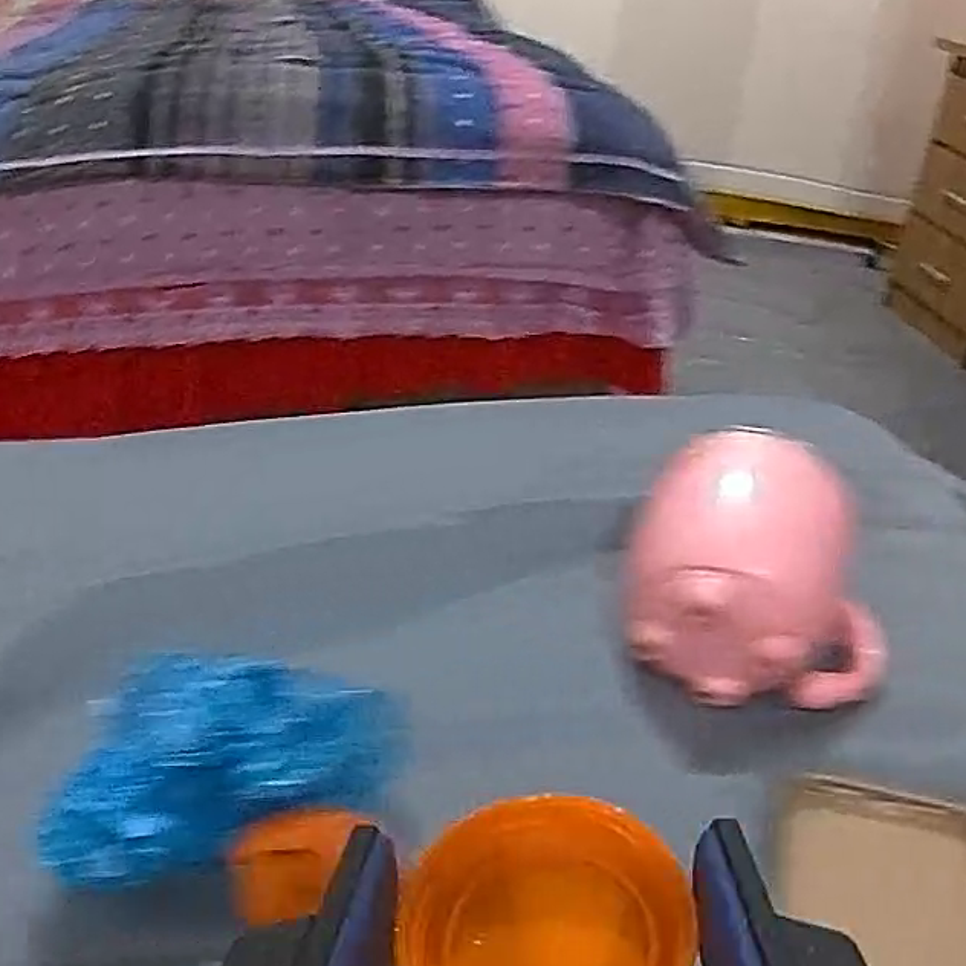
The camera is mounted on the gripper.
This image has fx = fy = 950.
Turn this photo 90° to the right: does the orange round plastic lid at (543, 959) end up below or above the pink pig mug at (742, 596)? above
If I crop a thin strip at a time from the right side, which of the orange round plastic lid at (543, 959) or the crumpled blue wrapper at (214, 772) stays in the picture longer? the crumpled blue wrapper
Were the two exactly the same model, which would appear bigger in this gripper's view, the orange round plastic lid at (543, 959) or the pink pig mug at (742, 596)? the orange round plastic lid
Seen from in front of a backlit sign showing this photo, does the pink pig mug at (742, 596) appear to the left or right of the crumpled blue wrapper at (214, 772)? right
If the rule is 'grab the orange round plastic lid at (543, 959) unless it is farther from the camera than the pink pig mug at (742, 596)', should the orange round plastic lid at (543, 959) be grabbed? yes
